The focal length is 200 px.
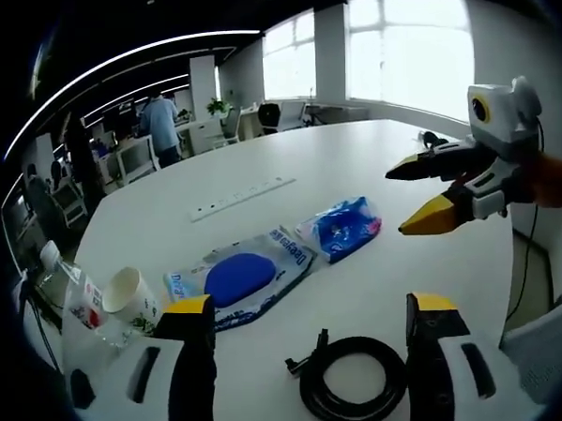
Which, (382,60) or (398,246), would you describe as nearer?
(398,246)

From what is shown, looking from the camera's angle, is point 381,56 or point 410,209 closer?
point 410,209

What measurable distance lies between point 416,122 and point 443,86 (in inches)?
23.00

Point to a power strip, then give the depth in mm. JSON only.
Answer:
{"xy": [243, 198], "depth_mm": 479}

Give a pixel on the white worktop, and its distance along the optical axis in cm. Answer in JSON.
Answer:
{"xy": [360, 171], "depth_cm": 55.1}

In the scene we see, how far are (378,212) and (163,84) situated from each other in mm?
6286

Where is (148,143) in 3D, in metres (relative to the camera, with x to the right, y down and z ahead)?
(-1.443, -0.707, 1.704)

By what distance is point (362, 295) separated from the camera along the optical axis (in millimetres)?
227

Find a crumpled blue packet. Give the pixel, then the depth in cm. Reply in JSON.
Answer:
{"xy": [341, 227], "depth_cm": 33.0}

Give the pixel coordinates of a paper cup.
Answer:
[130,297]

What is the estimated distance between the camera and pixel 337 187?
481 millimetres

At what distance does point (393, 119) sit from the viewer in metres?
1.92

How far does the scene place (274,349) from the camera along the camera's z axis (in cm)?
18.5

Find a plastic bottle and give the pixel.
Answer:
(69, 293)

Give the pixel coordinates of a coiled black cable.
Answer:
[351,391]

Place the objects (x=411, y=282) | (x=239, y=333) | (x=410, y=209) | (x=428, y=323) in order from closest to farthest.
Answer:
1. (x=428, y=323)
2. (x=239, y=333)
3. (x=411, y=282)
4. (x=410, y=209)

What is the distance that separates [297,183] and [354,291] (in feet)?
1.10

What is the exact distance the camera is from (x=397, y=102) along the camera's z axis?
1.85 metres

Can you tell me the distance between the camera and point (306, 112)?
264.4 cm

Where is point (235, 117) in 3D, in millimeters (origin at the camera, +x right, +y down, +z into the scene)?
(-545, -1071, 2093)

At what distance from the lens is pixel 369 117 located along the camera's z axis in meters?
2.19

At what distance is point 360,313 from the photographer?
206mm

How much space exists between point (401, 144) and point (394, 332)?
900 mm
